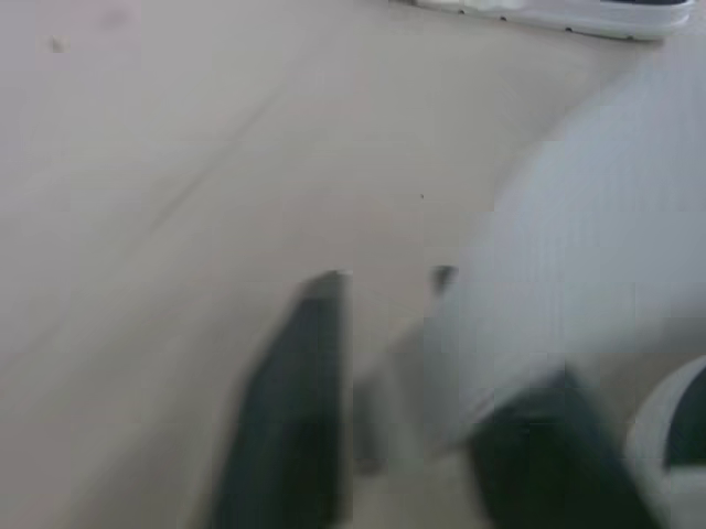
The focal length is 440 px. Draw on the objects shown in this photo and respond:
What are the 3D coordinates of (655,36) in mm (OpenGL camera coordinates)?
(226, 170, -324)

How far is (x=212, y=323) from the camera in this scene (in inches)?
5.02

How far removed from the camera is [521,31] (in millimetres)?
326

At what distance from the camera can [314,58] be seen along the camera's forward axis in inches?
10.47

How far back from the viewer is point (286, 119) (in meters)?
0.214

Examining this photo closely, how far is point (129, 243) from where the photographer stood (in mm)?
150

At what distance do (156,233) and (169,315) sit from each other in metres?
0.039

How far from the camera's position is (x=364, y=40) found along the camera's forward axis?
11.45 inches

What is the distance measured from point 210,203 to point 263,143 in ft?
0.150

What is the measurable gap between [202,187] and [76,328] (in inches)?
2.83

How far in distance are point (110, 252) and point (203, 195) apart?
1.60 inches

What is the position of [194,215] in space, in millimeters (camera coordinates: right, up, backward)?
(-59, 18, -161)

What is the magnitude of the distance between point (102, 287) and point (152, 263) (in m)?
0.016

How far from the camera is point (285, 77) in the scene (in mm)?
246

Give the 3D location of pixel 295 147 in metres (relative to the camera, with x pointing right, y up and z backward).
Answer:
(-0.027, 0.053, -0.198)

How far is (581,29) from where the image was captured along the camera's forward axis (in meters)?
0.332

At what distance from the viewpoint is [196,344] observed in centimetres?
12.3
